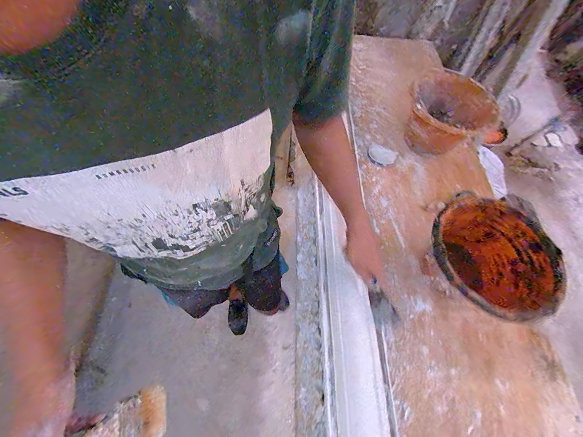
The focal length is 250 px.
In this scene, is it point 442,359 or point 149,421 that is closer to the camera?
point 149,421

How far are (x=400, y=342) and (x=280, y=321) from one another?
36.83 inches

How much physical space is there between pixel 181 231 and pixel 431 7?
1.370 metres

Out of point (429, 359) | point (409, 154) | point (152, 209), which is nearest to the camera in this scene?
point (152, 209)

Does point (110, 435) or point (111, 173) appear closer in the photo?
point (111, 173)

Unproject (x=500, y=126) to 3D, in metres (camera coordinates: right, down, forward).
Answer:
(1.504, -0.666, 1.802)

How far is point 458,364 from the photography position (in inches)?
21.68

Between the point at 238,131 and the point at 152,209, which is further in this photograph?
the point at 152,209

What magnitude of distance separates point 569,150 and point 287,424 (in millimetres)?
2656

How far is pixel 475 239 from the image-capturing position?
60.4cm

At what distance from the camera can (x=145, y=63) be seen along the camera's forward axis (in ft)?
0.686

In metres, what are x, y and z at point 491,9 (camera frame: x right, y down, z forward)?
(0.770, -0.806, 0.963)

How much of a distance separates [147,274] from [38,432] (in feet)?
0.688

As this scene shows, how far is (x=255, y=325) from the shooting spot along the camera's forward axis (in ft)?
4.564

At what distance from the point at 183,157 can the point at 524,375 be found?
2.605 feet

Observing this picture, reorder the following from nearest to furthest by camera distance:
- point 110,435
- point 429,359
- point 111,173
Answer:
1. point 111,173
2. point 110,435
3. point 429,359

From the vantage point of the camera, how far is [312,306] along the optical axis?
0.584 m

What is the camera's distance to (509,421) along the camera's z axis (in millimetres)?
507

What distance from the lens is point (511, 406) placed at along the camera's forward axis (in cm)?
51.9

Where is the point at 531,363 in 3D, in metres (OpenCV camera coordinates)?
(0.535, 0.323, 0.557)

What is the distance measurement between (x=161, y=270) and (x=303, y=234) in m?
0.372

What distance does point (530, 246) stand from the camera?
0.541 m

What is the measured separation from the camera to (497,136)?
1832mm
